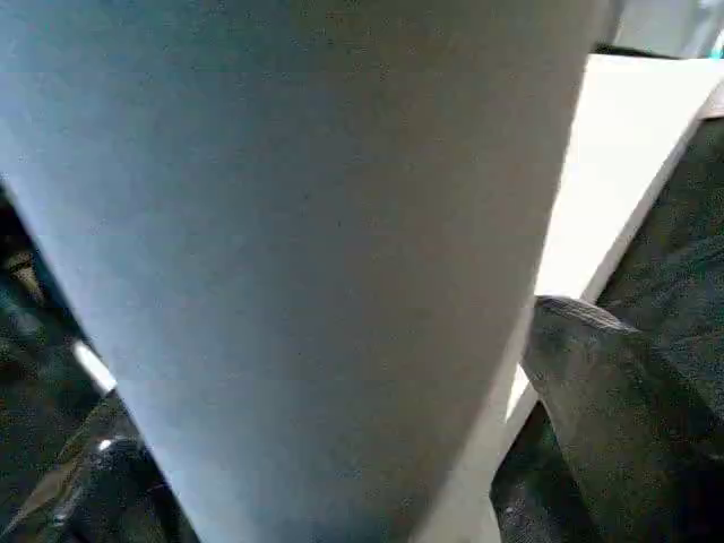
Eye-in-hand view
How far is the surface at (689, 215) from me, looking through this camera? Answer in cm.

19.8 cm

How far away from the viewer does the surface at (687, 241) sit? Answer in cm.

18.4 cm

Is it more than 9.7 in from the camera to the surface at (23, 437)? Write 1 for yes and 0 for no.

0

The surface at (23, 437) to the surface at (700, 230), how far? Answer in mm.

264 mm

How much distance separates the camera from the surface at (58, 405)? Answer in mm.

147 mm

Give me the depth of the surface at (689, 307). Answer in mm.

154 mm

